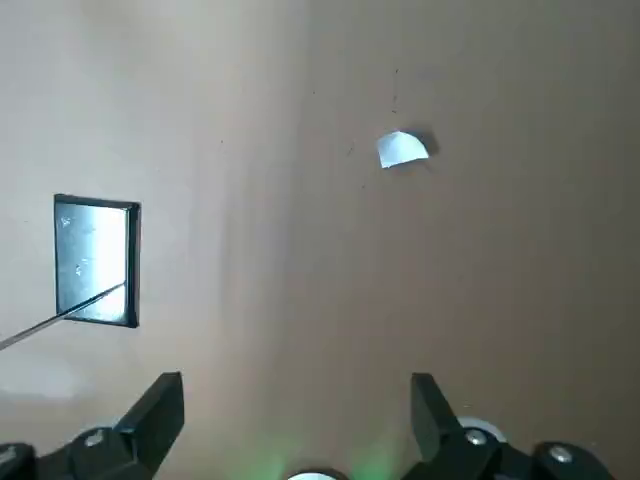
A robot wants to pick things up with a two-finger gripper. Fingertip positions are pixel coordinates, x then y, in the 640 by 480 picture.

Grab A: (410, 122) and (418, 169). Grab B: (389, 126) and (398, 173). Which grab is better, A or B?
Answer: A

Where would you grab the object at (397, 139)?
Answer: [[409, 127], [414, 165]]

